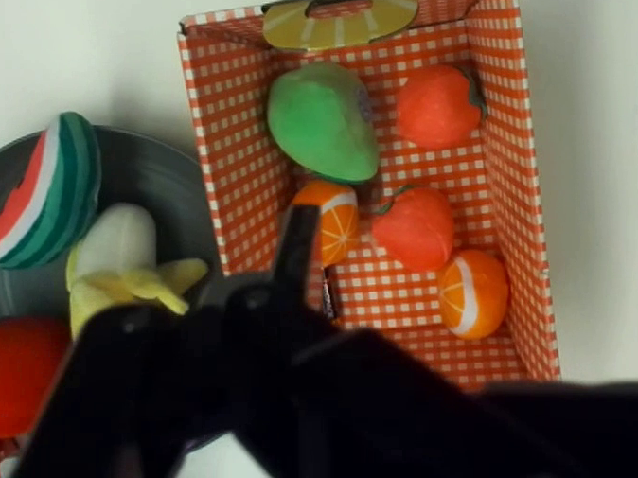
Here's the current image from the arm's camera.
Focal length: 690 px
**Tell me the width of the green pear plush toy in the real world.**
6.3 centimetres

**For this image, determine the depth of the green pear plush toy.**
40.9 centimetres

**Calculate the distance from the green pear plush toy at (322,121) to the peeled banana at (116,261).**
17.1 centimetres

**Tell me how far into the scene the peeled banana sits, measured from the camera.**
45.5 centimetres

